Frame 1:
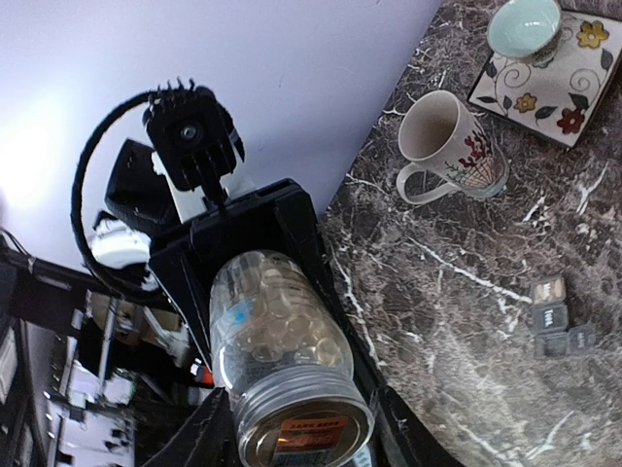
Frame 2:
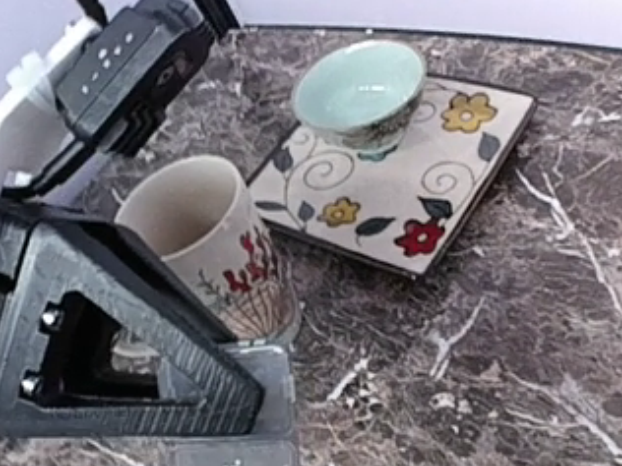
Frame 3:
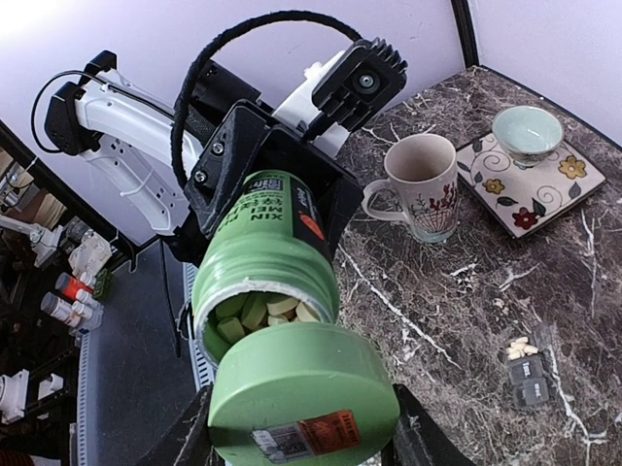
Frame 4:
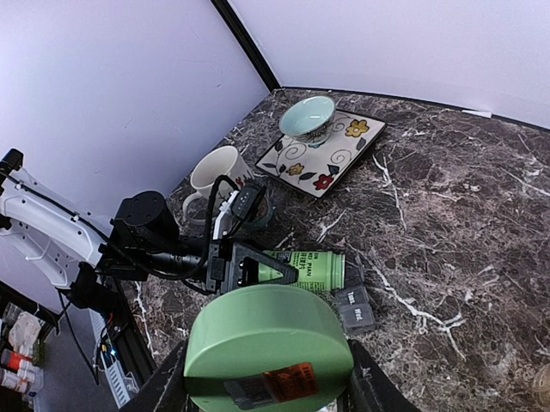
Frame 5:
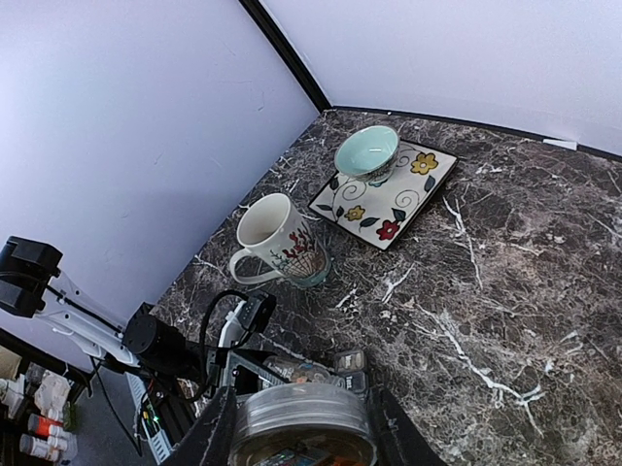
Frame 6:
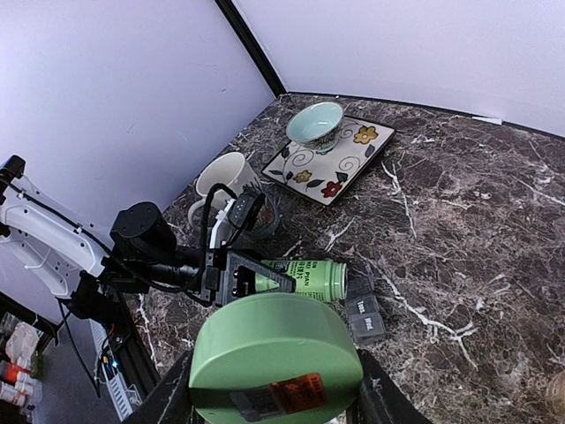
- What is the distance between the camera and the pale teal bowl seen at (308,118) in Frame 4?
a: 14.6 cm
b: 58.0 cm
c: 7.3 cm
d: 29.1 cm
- b
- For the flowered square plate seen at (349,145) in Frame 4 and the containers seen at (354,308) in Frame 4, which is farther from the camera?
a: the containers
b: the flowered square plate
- b
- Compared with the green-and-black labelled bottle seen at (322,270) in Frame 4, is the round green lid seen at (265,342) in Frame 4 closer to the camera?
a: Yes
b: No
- a
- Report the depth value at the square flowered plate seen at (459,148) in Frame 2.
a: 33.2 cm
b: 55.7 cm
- b
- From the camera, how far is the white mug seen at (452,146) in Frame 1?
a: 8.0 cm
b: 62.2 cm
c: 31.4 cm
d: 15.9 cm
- c
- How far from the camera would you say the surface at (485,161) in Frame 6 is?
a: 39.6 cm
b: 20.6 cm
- a
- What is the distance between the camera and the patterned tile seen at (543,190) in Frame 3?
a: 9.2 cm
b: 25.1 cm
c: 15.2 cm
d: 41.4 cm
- d
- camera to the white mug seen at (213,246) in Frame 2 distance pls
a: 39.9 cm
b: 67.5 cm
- a
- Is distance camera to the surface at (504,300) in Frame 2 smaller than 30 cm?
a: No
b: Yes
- a
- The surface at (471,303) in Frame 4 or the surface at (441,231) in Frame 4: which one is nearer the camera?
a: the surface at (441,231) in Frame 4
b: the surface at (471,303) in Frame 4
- b
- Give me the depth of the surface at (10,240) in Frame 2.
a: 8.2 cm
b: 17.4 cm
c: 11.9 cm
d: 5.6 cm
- b
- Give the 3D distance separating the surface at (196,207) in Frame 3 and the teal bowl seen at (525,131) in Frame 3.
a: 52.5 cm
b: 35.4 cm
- a
